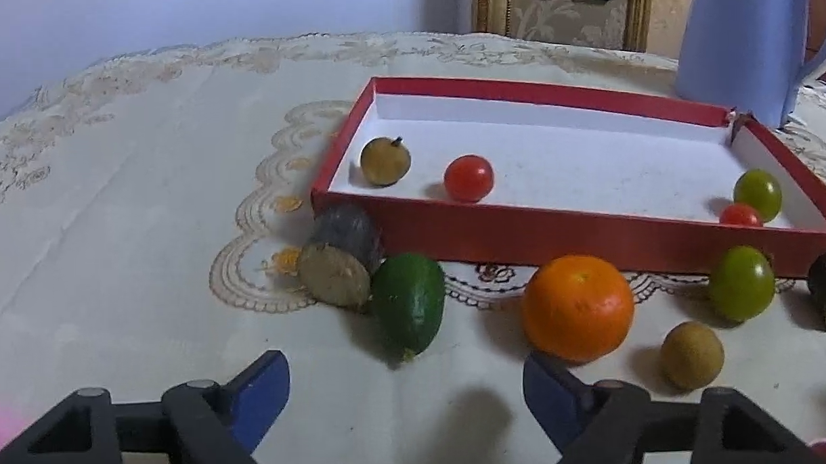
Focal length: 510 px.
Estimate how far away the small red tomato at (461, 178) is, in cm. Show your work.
Real size ≈ 2.7 cm
Edge pixels: (443, 178), (493, 178)
Size in the image = 493 − 443 = 50 px
Depth = focal length × real size / size in the image = 510 × 2.7 / 50 = 27.5 cm
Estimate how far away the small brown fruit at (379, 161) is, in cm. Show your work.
Real size ≈ 2.8 cm
Edge pixels: (360, 161), (410, 161)
Size in the image = 410 − 360 = 50 px
Depth = focal length × real size / size in the image = 510 × 2.8 / 50 = 28.6 cm
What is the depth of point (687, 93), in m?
0.483
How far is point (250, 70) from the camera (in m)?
0.519
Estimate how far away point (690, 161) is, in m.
0.334
